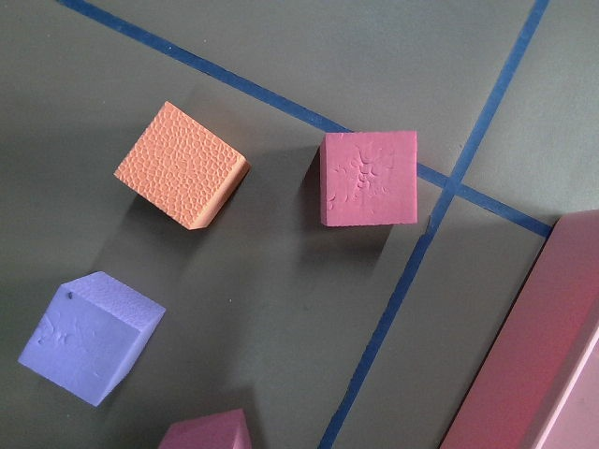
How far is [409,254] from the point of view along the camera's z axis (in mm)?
344

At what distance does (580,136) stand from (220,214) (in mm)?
293

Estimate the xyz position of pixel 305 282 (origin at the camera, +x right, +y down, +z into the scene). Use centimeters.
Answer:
(0.4, 4.7, 34.3)

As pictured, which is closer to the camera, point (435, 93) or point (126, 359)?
point (126, 359)

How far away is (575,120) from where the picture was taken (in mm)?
343

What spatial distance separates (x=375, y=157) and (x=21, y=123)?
27.3cm

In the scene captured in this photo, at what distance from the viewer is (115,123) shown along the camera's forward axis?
33.6 cm

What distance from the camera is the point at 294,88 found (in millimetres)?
338

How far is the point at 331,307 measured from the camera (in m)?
0.344

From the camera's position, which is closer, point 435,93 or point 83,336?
point 83,336

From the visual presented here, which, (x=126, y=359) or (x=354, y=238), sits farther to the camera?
(x=354, y=238)

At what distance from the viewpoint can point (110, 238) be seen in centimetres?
33.9

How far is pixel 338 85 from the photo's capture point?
1.110 feet

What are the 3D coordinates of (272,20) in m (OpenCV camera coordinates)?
(-0.022, -0.158, 0.336)

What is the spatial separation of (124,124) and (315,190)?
0.157 meters

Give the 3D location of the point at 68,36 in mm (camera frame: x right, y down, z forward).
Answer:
(-179, -145, 333)

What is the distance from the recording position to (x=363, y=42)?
0.338 metres

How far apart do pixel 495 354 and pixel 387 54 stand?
0.248m

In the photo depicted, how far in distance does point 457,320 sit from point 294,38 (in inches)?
10.11

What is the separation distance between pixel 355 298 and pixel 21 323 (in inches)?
10.36

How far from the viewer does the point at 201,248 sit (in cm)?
34.0
